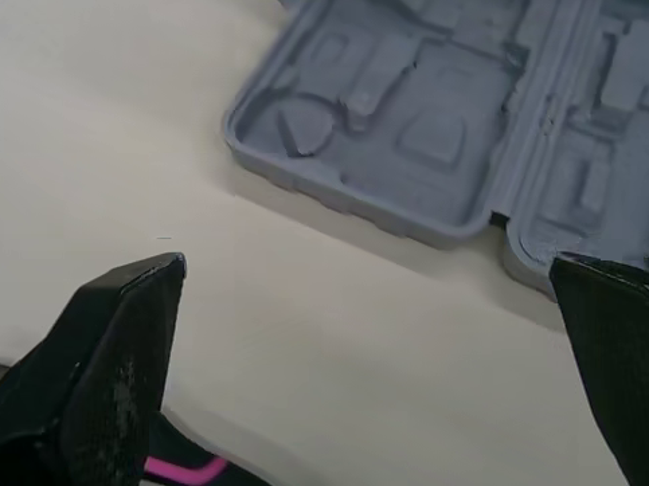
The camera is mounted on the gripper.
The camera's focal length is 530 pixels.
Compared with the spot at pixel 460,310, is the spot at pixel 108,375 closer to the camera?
Yep.
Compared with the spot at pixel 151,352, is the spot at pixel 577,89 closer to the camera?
Nope.
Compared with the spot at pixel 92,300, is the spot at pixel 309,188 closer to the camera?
Nope.
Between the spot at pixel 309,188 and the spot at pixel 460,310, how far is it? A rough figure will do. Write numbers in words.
Three inches.
